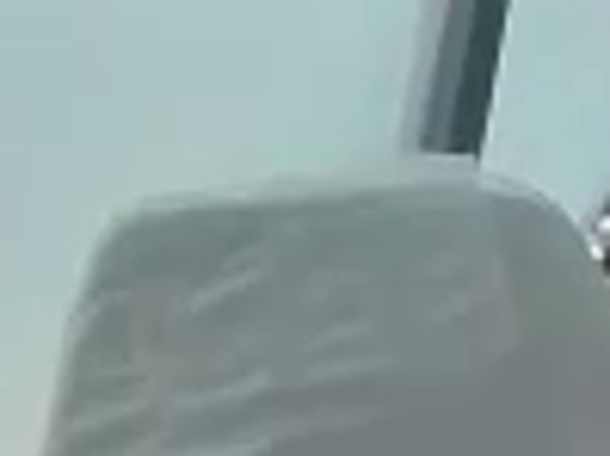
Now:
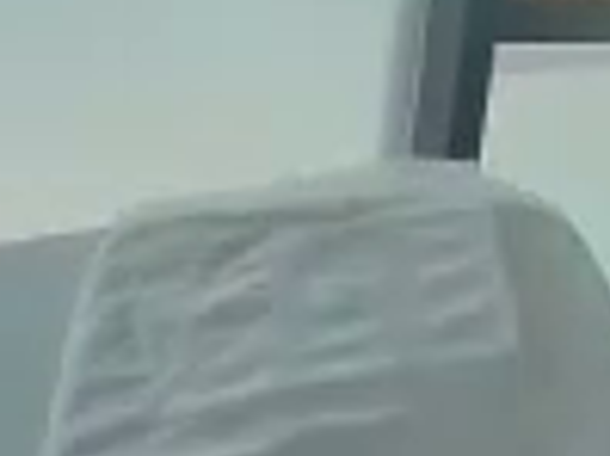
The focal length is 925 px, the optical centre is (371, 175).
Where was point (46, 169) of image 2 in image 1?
[34, 454]
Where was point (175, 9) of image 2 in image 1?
hidden
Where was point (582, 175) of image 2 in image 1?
out of view
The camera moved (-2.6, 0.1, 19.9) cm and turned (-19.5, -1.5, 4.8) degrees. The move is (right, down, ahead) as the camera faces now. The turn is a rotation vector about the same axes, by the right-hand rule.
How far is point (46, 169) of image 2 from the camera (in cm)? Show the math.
In image 1: (34, 454)
Lens distortion: too large to triangulate
Depth ~ 99.6 cm
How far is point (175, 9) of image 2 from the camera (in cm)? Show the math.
In image 1: hidden, so can't triangulate
Depth ~ 105.0 cm
